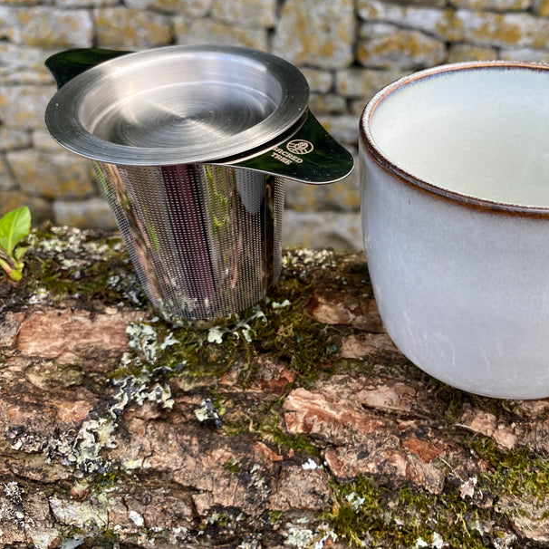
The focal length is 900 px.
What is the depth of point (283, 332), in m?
0.291
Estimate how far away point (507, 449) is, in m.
0.260
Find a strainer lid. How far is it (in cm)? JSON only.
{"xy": [178, 105], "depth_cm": 29.2}
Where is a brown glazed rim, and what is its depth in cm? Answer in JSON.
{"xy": [536, 210], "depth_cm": 21.2}
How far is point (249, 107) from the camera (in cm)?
29.0
